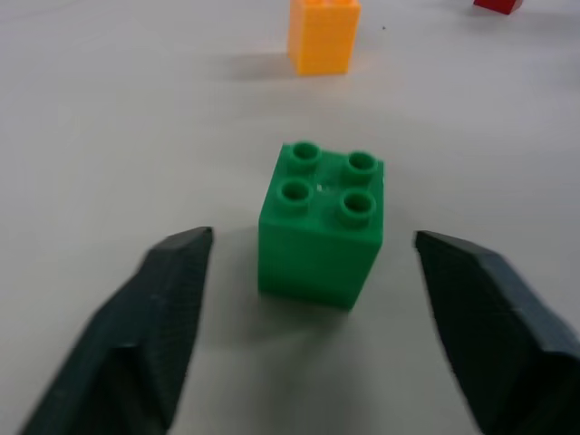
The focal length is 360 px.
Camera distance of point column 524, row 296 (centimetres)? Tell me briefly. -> From the lens, point column 524, row 296 is about 6.6 centimetres away.
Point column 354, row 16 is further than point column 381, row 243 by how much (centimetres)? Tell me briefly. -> Measured from the camera, point column 354, row 16 sits behind point column 381, row 243 by 10.1 centimetres.
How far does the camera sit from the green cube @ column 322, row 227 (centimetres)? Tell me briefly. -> The green cube @ column 322, row 227 appears at a camera distance of 9.3 centimetres.
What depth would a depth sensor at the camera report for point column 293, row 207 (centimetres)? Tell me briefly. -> Relative to the camera, point column 293, row 207 sits at a depth of 9.3 centimetres.
